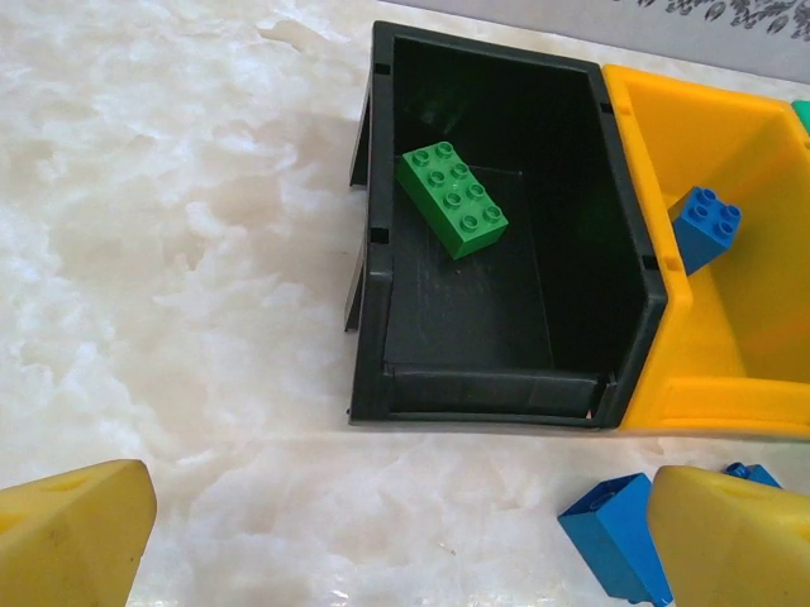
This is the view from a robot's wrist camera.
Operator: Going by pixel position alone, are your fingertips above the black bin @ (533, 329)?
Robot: No.
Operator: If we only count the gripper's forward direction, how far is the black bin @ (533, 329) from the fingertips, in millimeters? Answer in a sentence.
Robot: For the fingertips to be even with the black bin @ (533, 329), the arm must advance 166 mm.
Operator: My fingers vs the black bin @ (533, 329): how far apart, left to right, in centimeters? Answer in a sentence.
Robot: The horizontal offset in the image from the tool tip to the black bin @ (533, 329) is 7.1 cm to the right.
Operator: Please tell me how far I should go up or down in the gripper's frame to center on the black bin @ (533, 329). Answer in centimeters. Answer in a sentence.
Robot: In the gripper's own frame, the vertical correction needed to align with the black bin @ (533, 329) is 5.6 cm down.
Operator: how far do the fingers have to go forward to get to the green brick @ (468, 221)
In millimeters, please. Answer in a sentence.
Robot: The remaining forward travel before the fingers are even with the green brick @ (468, 221) is 189 mm.
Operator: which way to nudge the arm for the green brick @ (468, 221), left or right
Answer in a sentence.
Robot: To line up with the green brick @ (468, 221), the gripper must shift right.
